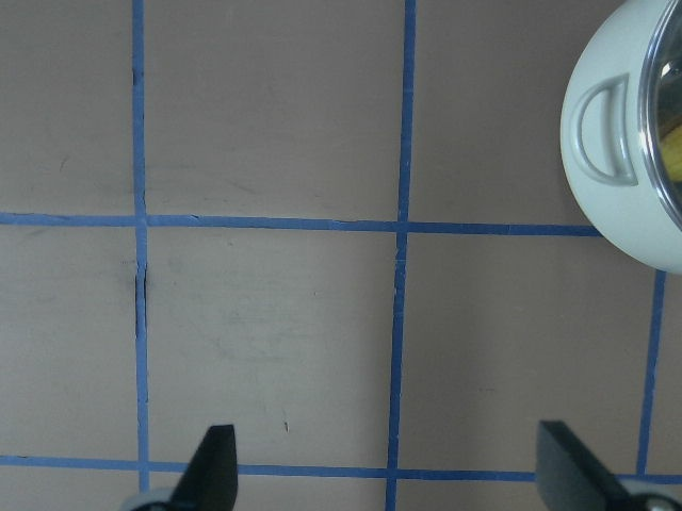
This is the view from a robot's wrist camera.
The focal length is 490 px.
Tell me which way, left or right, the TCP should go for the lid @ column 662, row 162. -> Right for the lid @ column 662, row 162.
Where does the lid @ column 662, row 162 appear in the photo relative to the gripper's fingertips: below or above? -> In the photo, the lid @ column 662, row 162 is above the gripper's fingertips.
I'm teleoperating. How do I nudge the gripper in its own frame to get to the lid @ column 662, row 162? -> Move the gripper 7.5 in right, 4.0 in up and 6.4 in forward.
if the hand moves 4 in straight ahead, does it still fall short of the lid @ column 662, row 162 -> Yep
